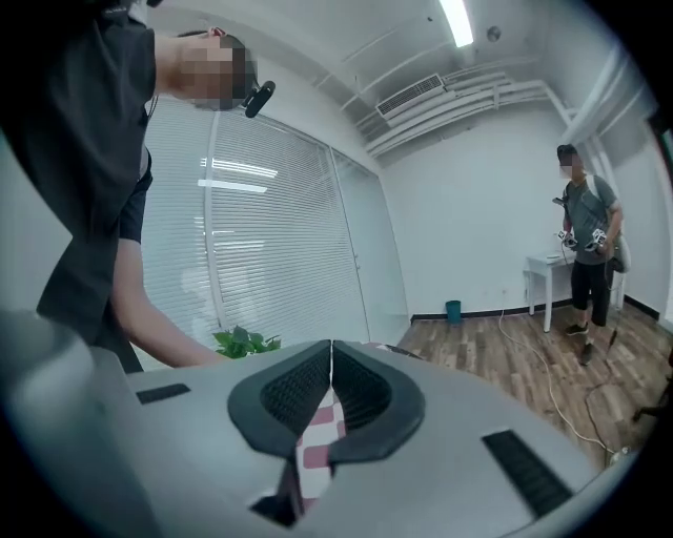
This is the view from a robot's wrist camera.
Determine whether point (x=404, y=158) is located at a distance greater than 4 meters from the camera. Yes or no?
no
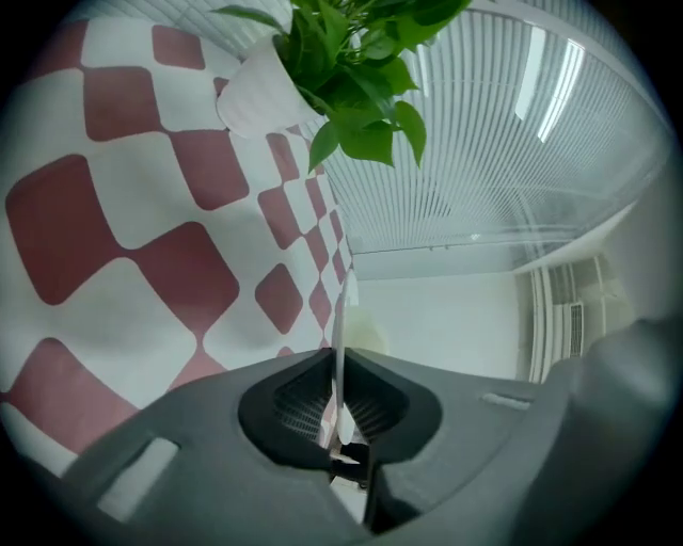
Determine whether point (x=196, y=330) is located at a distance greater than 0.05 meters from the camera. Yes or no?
yes
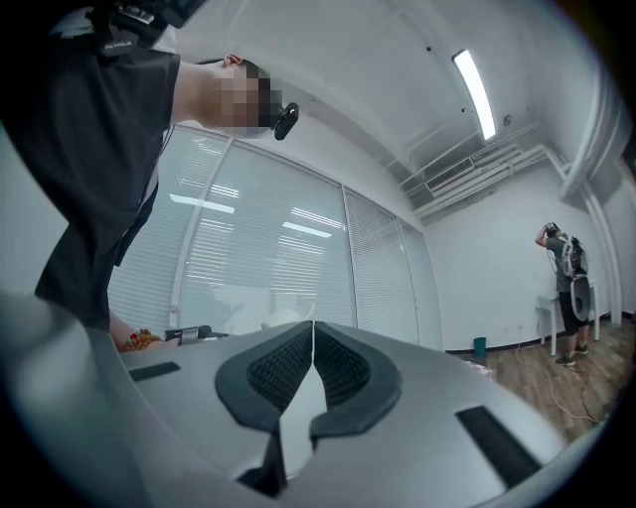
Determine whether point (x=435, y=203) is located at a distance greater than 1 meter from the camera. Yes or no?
yes
